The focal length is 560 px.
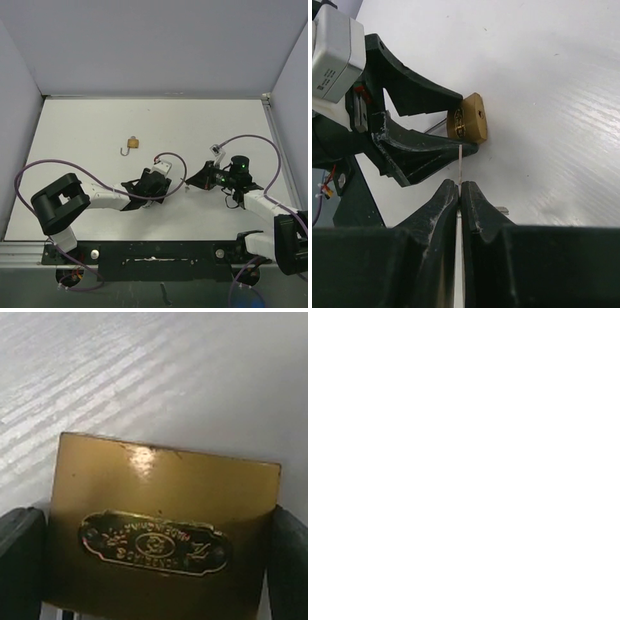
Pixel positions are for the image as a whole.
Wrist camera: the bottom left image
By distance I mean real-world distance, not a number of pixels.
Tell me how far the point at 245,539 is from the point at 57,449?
0.056 meters

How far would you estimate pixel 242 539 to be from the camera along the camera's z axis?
13.7 cm

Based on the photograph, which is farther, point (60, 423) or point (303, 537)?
point (60, 423)

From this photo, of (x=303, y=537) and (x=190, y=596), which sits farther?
(x=190, y=596)

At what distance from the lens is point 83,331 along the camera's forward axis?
5.92 inches

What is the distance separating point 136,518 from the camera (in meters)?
0.137

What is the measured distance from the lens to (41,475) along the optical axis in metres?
0.154

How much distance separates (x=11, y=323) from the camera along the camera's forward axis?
0.151 metres

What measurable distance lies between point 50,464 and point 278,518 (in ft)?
0.207

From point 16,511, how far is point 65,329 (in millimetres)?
50

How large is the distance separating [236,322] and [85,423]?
0.049 metres

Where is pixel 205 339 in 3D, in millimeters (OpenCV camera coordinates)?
(13, -34, 149)

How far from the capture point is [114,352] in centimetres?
15.0

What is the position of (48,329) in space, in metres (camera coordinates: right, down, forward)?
(-0.029, -0.037, 0.151)

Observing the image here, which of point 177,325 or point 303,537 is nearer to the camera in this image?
point 303,537

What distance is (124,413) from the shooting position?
0.496 ft

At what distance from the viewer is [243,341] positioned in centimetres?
14.8

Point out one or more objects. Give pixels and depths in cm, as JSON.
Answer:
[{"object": "brass padlock", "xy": [164, 534], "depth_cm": 13.6}]
